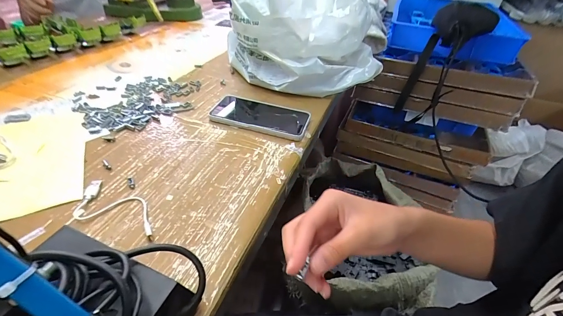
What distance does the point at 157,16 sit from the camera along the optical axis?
0.832 m

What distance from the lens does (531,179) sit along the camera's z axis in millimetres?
1390

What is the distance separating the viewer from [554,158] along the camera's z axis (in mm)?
1371

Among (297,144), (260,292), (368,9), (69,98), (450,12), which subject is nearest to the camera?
(297,144)

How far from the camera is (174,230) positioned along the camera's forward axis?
12.07 inches

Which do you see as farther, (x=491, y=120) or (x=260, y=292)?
(x=260, y=292)

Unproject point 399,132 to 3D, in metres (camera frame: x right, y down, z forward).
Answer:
(0.410, -0.089, 0.946)

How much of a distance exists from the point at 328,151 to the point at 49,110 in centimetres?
93.2

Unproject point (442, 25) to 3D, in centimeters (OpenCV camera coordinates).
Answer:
(45.6, -37.6, 77.0)

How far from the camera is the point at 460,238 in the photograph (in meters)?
0.292

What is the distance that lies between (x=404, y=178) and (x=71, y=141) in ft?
3.175

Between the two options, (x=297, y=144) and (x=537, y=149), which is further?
(x=537, y=149)

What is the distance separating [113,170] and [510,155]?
1705 mm

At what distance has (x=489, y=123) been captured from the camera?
2.629 feet

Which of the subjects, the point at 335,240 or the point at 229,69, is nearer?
the point at 335,240

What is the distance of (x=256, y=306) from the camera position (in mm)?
918

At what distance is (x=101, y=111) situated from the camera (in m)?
0.459

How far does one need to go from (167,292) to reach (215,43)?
0.727m

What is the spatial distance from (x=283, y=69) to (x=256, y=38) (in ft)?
0.245

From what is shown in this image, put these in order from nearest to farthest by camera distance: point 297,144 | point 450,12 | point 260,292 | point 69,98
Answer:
point 297,144
point 69,98
point 450,12
point 260,292

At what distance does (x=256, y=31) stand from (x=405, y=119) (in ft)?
2.131

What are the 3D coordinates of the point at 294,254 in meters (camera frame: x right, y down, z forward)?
(0.010, 0.072, 0.202)

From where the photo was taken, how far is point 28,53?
1.926 feet
